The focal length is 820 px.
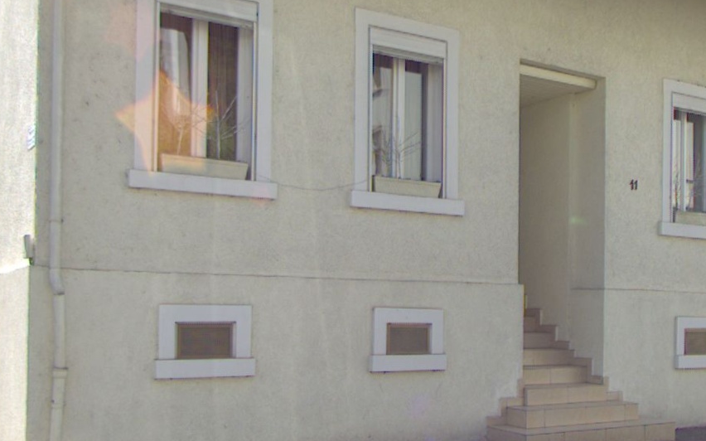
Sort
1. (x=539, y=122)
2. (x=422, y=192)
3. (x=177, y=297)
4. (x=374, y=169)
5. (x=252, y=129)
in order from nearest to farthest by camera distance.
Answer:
1. (x=177, y=297)
2. (x=252, y=129)
3. (x=422, y=192)
4. (x=374, y=169)
5. (x=539, y=122)

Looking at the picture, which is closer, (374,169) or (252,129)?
(252,129)

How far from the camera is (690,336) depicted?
33.3 ft

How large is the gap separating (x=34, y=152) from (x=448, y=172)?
401 centimetres

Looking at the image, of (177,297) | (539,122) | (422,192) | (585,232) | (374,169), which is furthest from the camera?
(539,122)

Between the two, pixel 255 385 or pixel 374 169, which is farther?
pixel 374 169

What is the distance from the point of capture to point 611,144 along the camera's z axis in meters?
9.66

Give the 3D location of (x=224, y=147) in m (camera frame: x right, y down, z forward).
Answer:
(-1.24, -0.67, 7.92)

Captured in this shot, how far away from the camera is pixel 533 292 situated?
1017 centimetres

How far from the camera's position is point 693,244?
407 inches

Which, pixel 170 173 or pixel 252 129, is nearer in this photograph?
pixel 170 173

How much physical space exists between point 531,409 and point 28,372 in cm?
491

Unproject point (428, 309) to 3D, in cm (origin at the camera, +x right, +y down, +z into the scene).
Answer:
(75, 85, 805)

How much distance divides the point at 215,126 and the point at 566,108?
449 centimetres

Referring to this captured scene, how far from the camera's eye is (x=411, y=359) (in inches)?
311

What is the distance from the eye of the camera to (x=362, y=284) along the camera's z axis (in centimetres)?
771

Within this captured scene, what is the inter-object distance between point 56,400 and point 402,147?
13.6 feet

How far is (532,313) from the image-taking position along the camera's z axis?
33.3ft

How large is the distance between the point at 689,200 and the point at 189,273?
23.2 feet

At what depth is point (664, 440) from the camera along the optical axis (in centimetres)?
852

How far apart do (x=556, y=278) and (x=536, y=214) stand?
0.85m

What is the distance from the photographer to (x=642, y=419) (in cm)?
878

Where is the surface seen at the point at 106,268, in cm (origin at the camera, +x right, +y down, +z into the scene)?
(-198, 38, 649)
